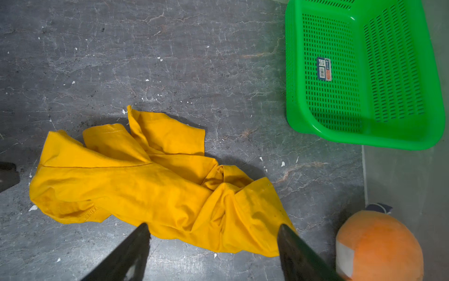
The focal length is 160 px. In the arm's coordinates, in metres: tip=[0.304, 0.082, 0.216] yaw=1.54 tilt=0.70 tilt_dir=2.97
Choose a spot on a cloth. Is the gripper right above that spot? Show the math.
Cloth: pixel (145, 176)
Going straight down, the gripper lands at: (206, 199)
Gap right in the picture ≈ -0.095 m
Gap up in the picture ≈ 0.032 m
Picture right, in the arm's axes = (cos(yaw), sin(yaw)) = (cos(1.54), sin(1.54)) = (0.031, 1.000)
Picture up, in the arm's axes = (-sin(yaw), cos(yaw)) = (-1.000, 0.031)
Move = gap right × picture right + gap up × picture up = -0.095 × (0.031, 1.000) + 0.032 × (-1.000, 0.031) = (-0.035, -0.094) m
New position = tip + move = (0.304, 0.082) + (-0.035, -0.094) = (0.269, -0.012) m
Length of the move = √((-0.035)² + (-0.094)²) = 0.100 m
Lined up (within 0.02 m)? 0.100 ≥ 0.02, so no
